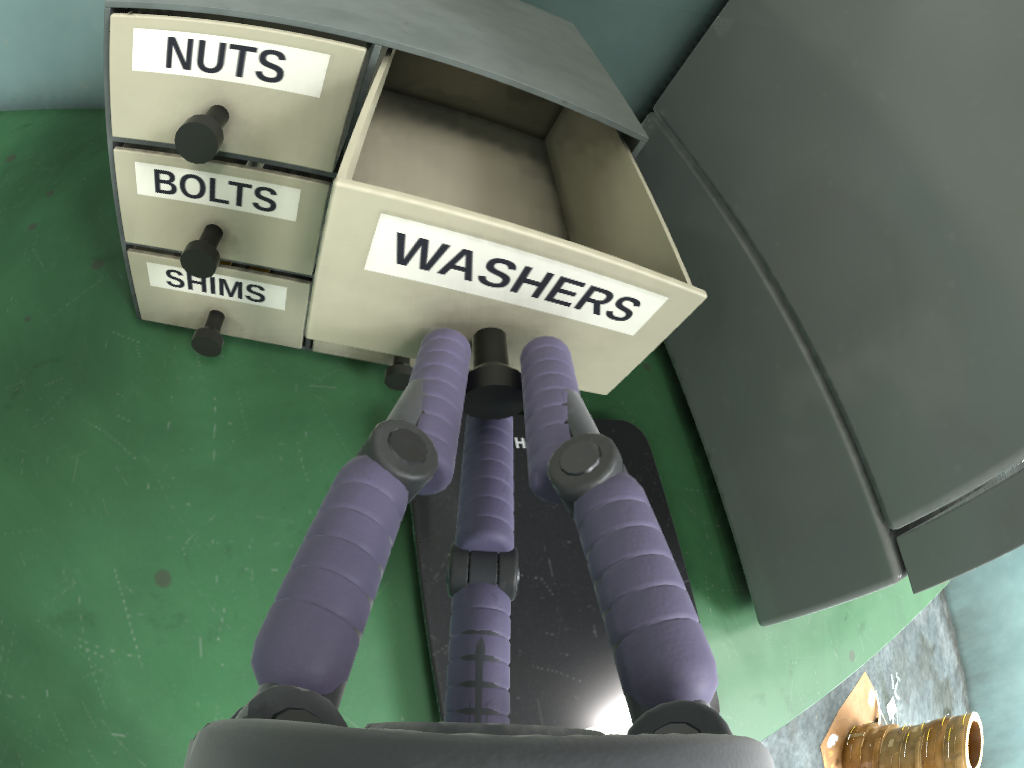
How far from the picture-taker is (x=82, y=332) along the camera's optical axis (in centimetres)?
21.3

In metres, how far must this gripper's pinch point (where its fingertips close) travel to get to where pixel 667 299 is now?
0.056

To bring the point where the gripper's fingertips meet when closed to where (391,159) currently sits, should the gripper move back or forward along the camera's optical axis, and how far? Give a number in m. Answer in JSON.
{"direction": "forward", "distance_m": 0.068}

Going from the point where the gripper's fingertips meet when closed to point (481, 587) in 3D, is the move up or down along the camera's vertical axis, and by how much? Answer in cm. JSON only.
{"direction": "down", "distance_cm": 4.2}

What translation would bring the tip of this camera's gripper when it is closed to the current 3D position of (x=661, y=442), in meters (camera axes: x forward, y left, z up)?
(0.233, -0.119, -0.040)

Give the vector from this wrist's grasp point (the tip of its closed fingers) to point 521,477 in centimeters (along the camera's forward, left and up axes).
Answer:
(14.3, -1.0, -4.8)

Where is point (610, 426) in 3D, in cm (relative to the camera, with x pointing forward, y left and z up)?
(32.4, -6.6, -2.8)

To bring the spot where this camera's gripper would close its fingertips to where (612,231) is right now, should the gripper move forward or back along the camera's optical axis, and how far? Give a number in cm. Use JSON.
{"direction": "forward", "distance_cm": 5.5}

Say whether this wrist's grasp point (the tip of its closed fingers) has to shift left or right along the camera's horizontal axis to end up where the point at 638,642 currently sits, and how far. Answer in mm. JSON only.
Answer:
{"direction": "right", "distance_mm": 22}

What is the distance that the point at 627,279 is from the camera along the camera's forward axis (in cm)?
12.6

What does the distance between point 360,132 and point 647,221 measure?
0.101m

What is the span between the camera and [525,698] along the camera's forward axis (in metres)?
0.204

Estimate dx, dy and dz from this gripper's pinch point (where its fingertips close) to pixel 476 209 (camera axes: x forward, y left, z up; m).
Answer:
(0.071, 0.010, 0.079)

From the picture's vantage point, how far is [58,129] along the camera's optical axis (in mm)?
268

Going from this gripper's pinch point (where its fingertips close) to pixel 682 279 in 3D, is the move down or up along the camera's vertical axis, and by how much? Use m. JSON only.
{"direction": "up", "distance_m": 0.036}

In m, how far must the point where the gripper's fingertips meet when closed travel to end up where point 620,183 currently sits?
0.112

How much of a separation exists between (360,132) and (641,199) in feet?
0.338

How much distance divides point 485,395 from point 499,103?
0.201 metres

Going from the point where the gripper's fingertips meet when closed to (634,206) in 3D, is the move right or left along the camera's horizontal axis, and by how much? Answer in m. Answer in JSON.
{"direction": "right", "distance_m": 0.051}

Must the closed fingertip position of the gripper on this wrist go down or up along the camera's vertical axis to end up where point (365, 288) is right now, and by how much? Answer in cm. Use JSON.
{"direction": "up", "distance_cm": 2.9}
